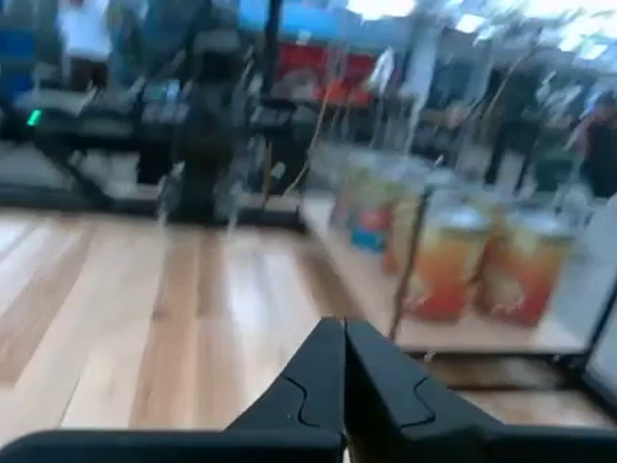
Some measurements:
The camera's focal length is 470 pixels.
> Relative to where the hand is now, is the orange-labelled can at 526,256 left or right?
Right, judging by the image.
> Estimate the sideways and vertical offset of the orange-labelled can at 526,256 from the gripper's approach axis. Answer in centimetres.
Go 20.2 centimeters right and 8.8 centimeters down.
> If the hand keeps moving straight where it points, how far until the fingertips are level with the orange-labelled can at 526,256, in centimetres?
Still 30.1 centimeters.
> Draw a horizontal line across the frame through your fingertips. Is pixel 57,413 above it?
No.
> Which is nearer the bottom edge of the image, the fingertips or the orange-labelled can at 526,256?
The fingertips are closer to the bottom edge than the orange-labelled can at 526,256.
